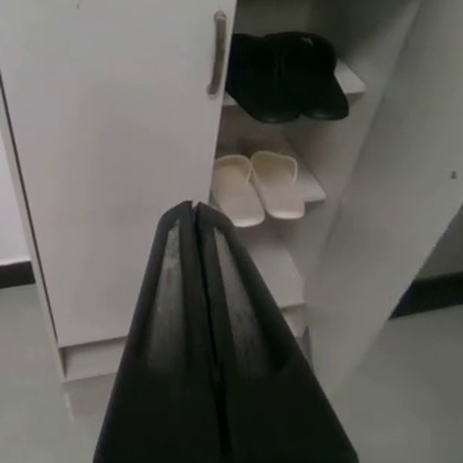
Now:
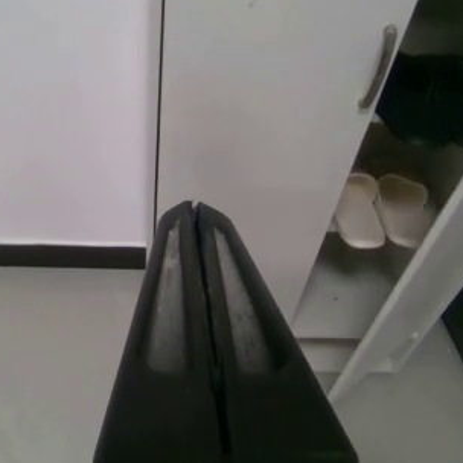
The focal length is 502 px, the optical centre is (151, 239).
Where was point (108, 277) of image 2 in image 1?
[10, 297]
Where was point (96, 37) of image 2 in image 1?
out of view
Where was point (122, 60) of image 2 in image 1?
out of view
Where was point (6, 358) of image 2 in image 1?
out of view
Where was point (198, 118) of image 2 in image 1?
[50, 125]
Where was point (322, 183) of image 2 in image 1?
[190, 171]
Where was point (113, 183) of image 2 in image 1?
out of view
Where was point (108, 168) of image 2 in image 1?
out of view
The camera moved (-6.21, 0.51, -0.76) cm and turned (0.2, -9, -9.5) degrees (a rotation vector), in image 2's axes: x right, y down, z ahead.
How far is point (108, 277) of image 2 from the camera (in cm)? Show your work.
Match in image 1: (10, 297)
Lens distortion: small
Corrected for the turn = (10, 297) rotated by (-0.2, 9, 9.5) degrees = (84, 280)
Disparity in x = 84 - 108 = -24 px
Pixels from centre = 84 - 151 = -67 px
Depth = (focal length * move right - pixels from centre * move ahead) / disparity = (502 * (-6.21) - (-67) * (-0.76)) / (-24) = (-3117.42 - 50.92) / (-24) = -3168.34 / (-24) = 132.0 cm
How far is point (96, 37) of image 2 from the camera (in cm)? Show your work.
Match in image 1: out of view, so can't triangulate
Depth by eye: about 90.2 cm
